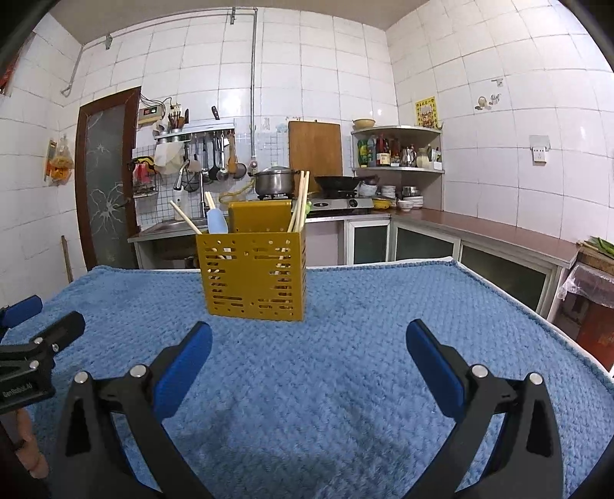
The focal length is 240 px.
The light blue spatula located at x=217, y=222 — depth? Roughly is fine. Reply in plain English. The light blue spatula located at x=217, y=222 sits 35 centimetres from the camera.
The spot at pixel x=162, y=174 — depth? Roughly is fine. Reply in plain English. The spot at pixel x=162, y=174 sits 141 centimetres from the camera.
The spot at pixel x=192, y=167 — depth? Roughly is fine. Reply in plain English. The spot at pixel x=192, y=167 sits 128 centimetres from the camera.
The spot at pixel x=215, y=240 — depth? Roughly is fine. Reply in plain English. The spot at pixel x=215, y=240 sits 31 centimetres from the camera.
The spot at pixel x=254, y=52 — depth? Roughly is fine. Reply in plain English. The spot at pixel x=254, y=52 sits 133 centimetres from the camera.
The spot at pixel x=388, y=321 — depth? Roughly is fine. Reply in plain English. The spot at pixel x=388, y=321 sits 32 centimetres from the camera.
